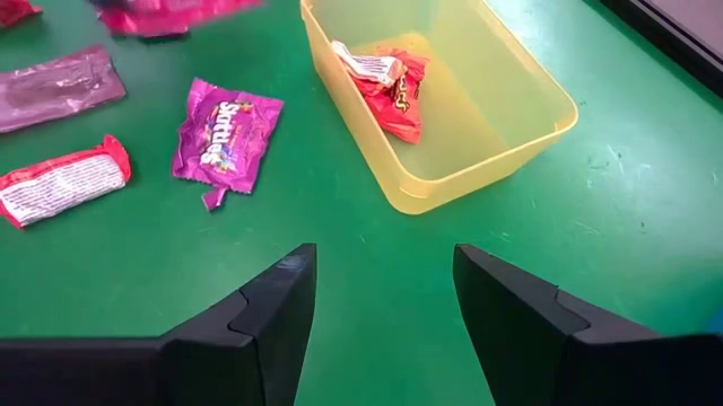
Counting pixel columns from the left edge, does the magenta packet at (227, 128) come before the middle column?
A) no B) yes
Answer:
B) yes
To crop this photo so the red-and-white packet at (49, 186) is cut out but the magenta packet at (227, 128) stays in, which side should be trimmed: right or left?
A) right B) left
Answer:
B) left
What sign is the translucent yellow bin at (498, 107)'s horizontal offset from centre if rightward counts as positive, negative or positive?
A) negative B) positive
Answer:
B) positive
